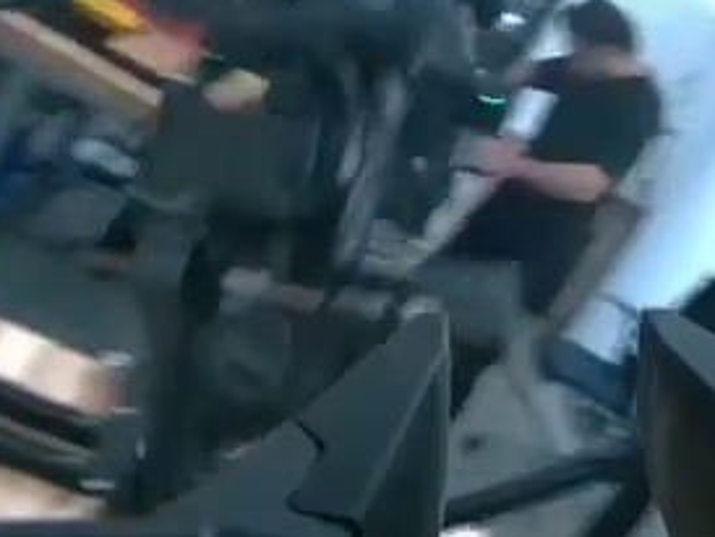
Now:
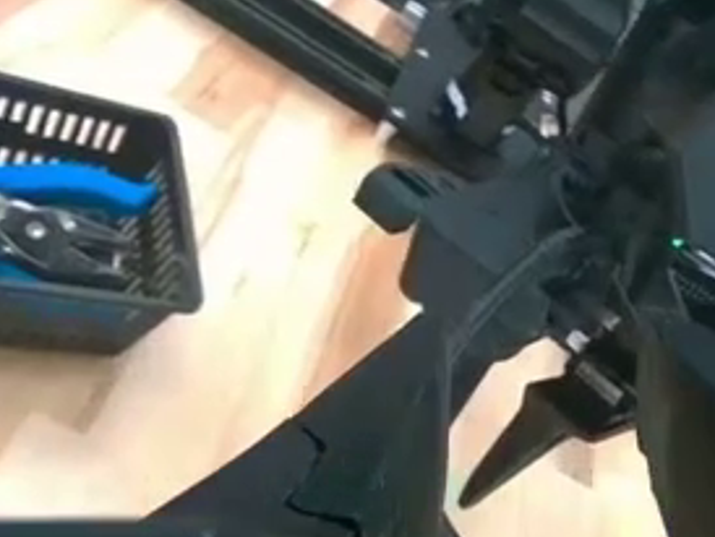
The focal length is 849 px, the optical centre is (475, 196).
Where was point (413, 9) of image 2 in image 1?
[115, 358]
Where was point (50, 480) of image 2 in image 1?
out of view
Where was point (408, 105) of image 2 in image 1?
[107, 470]
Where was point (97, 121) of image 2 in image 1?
out of view
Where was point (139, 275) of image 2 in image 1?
out of view
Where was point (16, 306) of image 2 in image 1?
out of view
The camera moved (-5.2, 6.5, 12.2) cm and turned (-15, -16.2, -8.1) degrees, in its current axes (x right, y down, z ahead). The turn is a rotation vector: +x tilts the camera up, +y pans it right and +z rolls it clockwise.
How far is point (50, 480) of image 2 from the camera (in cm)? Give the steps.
Match in image 1: out of view, so can't triangulate
Depth by eye ≈ 29.7 cm
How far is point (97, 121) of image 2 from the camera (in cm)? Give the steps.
Match in image 1: out of view, so can't triangulate
Depth by eye ≈ 37.1 cm
